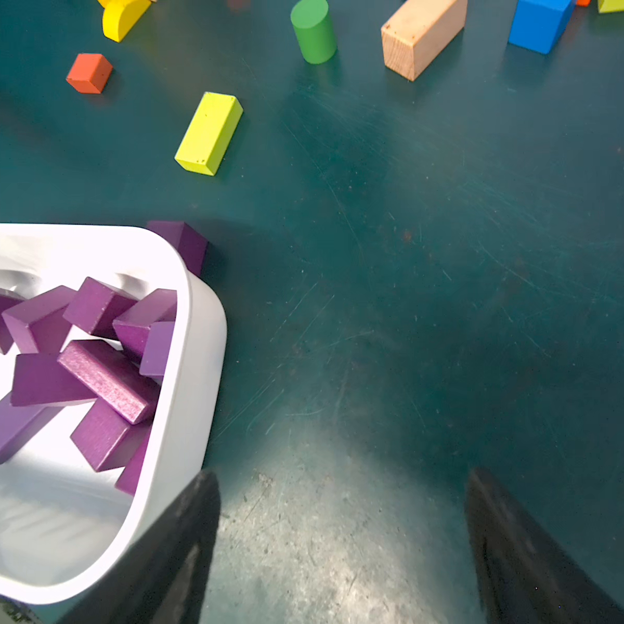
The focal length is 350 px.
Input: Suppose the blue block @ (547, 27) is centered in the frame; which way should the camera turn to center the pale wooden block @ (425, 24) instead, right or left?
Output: left
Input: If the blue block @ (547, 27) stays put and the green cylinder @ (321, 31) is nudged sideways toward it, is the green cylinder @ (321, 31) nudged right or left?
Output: right
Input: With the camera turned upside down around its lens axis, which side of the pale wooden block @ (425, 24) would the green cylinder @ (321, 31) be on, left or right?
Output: right
